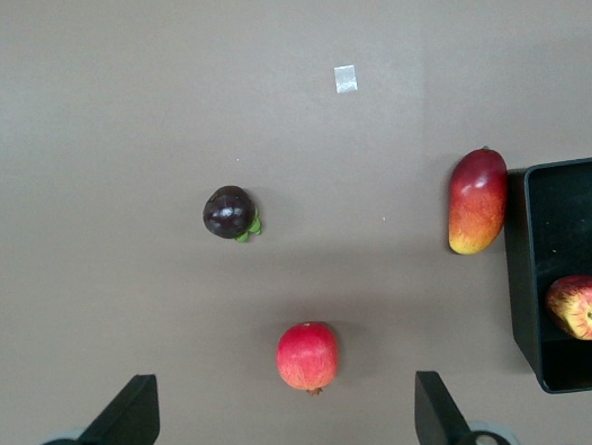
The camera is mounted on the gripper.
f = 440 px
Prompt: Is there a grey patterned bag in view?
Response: no

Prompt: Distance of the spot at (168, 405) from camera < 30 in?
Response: yes

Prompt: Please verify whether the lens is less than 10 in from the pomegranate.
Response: no

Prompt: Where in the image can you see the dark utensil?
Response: I can't tell, because I don't see any dark utensil.

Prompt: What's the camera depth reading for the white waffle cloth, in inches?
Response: No white waffle cloth in view, so I can't say.

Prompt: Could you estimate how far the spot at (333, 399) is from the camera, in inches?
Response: 22.8 in

